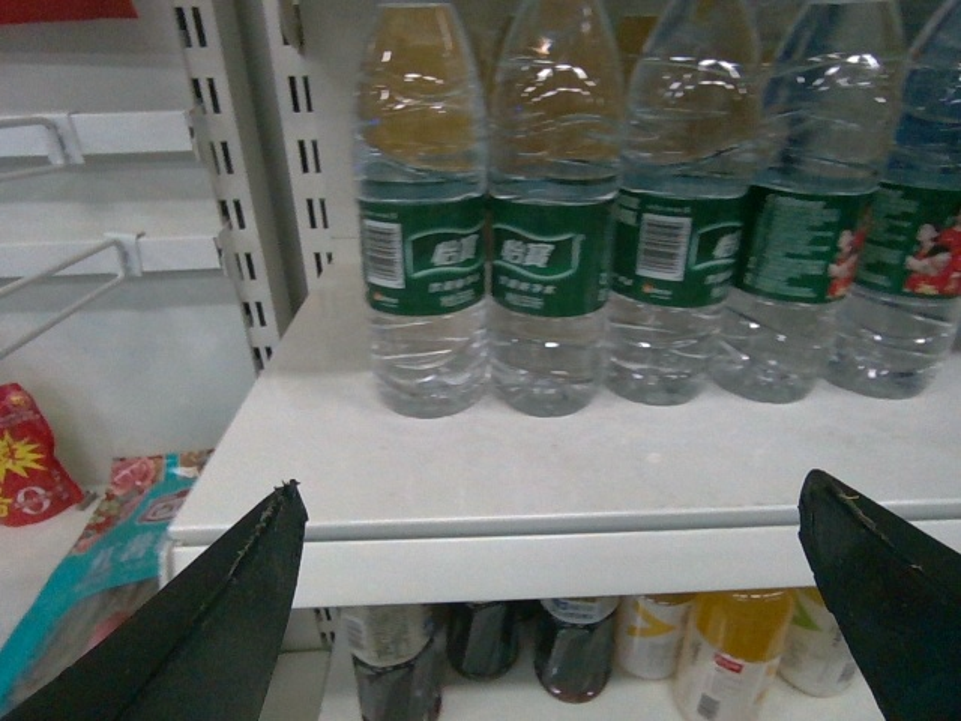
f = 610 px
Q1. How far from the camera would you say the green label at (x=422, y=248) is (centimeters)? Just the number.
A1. 27.5

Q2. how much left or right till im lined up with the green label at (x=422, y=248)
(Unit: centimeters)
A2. 4.0 to the left

